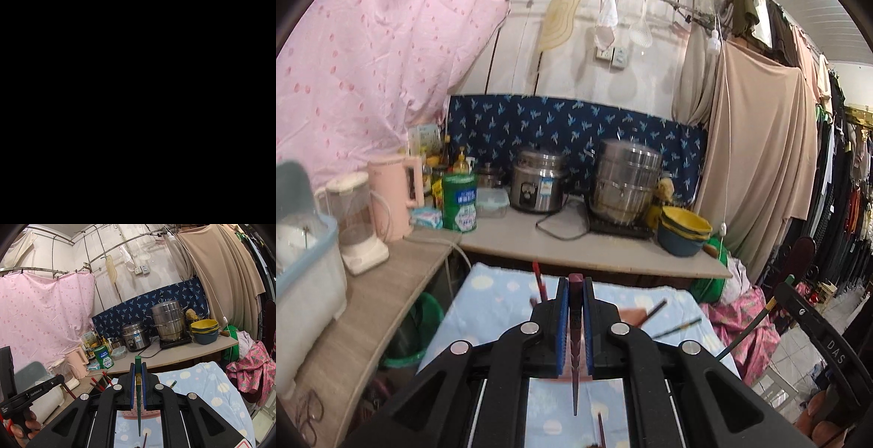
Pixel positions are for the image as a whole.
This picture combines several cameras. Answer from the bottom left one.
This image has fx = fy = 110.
Relative to the camera, the pink basket located at <133, 414> sits at a depth of 34.6 cm.
The distance from the camera to the counter located at <216, 389> is 33.9 cm.
Looking through the camera, the spot at pixel <150, 250> is about 100.5 cm away.
The photo places the spot at pixel <140, 322> at a depth of 102.1 cm.
The camera sees the spot at pixel <165, 403> at a depth of 5.8 cm.
The real-world distance between the pink basket located at <133, 414> and the counter located at <216, 389> is approximately 36.7 cm.
As far as I can tell, the spot at pixel <206, 315> is 91.8 cm from the camera.
